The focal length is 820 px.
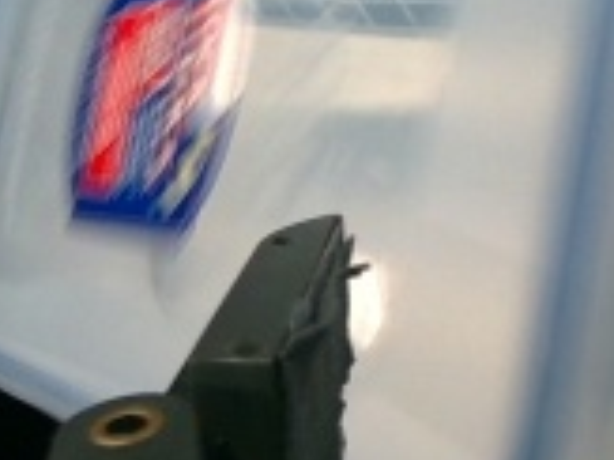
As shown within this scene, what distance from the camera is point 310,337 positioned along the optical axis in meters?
0.080

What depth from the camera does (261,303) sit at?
82 mm

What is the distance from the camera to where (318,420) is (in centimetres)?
8.2

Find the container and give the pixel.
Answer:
(412,103)

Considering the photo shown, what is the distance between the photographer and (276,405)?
0.239ft

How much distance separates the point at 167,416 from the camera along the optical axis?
7.2 cm

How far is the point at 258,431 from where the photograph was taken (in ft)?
0.240
